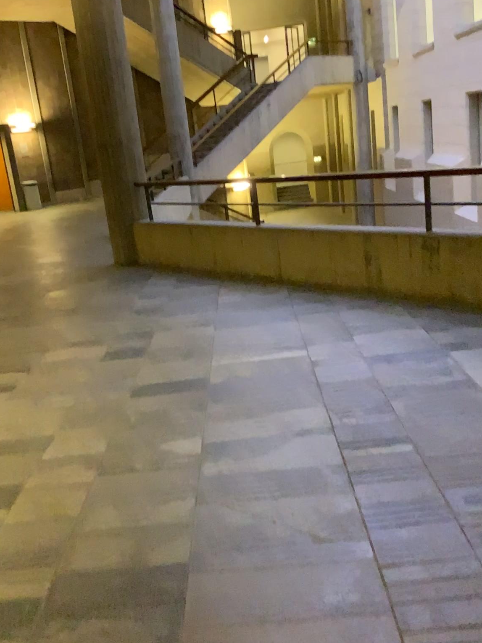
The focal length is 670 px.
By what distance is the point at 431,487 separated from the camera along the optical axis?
2514 millimetres

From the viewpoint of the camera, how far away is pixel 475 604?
1.92m

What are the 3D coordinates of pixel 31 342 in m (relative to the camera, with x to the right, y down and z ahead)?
(-1.57, 0.16, 4.96)

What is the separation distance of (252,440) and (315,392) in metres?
0.58

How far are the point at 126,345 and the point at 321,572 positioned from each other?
2.82 m

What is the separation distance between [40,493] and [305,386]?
1472 mm

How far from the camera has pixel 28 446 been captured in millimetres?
3235

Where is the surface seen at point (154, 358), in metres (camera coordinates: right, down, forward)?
(-0.56, 0.24, 4.32)

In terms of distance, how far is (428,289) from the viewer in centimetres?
487

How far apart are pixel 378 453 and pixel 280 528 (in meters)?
0.65

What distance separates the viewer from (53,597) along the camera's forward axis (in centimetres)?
212

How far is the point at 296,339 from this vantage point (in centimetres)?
433

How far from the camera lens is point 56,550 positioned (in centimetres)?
237

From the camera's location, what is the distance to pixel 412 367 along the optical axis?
144 inches

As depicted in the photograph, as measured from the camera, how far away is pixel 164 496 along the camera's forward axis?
104 inches

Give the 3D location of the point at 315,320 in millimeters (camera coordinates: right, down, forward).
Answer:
(516, -7, 4670)

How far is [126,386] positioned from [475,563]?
2.30 metres
